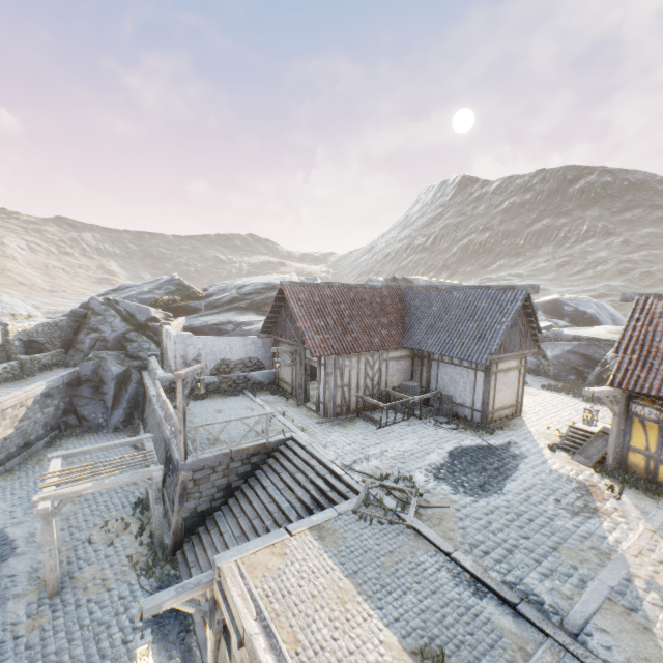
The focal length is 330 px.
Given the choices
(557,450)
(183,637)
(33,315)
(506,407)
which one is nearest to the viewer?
(183,637)

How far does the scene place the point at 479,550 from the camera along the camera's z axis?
7.46 meters

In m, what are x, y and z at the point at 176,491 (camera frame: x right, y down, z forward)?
(-5.42, 5.60, 11.60)

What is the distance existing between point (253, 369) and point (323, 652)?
14706mm

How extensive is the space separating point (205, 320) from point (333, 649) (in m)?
25.5

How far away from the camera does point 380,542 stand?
7672 millimetres

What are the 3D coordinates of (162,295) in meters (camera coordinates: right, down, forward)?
(-15.38, -3.25, 30.11)

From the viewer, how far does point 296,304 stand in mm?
15227

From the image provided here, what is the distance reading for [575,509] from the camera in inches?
354

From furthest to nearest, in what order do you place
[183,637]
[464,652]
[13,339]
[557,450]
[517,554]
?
[13,339], [557,450], [183,637], [517,554], [464,652]

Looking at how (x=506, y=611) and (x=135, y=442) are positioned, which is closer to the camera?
(x=506, y=611)

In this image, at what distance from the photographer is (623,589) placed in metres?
6.55

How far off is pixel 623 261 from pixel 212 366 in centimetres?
7553

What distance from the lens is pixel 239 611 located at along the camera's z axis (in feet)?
19.2

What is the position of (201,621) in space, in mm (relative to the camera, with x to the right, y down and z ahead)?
(-3468, 7724, 8844)

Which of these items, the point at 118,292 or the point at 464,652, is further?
the point at 118,292

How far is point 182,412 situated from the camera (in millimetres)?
10609

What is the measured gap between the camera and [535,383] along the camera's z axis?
2141 cm

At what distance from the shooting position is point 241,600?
614 cm

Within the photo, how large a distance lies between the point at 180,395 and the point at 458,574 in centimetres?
881

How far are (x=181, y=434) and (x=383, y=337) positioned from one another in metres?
9.77

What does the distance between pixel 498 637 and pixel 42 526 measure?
1148 cm

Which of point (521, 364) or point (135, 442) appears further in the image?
point (521, 364)
